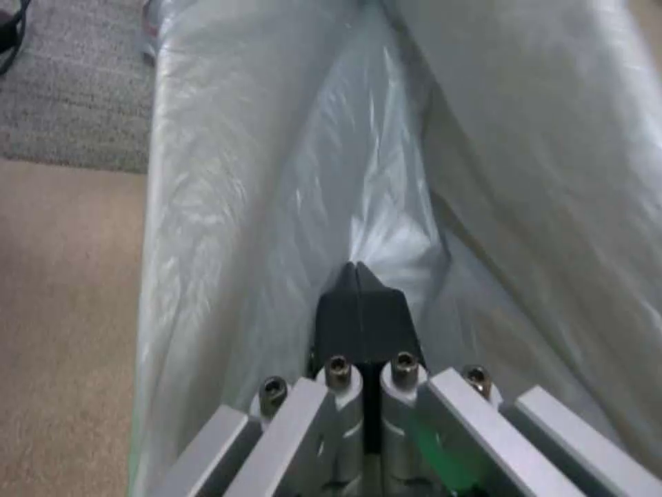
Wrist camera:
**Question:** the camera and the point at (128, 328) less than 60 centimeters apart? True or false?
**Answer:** True.

